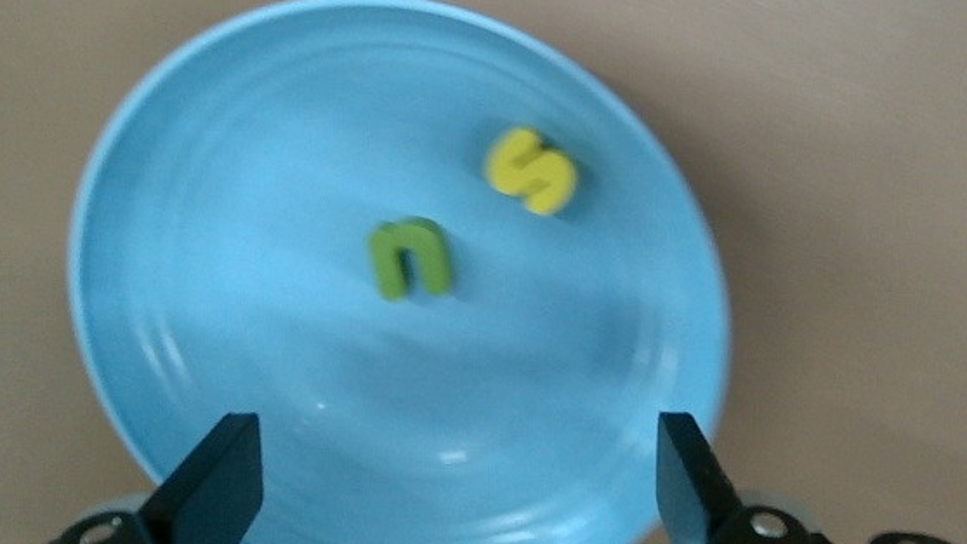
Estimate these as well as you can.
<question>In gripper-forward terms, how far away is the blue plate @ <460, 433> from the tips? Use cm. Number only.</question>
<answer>5.8</answer>
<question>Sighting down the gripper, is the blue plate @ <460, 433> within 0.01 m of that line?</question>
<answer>no</answer>
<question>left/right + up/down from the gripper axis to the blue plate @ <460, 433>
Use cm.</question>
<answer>0.4 left; 3.0 down</answer>
